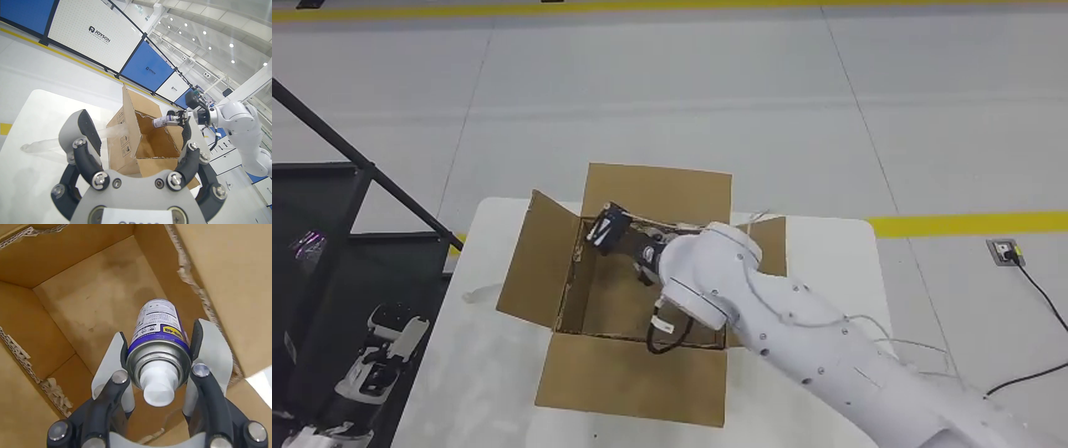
Prompt: Let me know the depth of the spot at 140,291.
Response: Close to 0.346 m.

Prompt: Give the depth of the open box at 50,254 relative to the camera.
Response: I'd estimate 0.257 m.

Prompt: How big is the depth gap between the spot at 183,252 and the spray can at 158,326?
Response: The gap is 0.090 m.

Prompt: Identify the one closer to the camera: the spot at 52,375 or the spot at 20,398.
Response: It's the spot at 20,398.

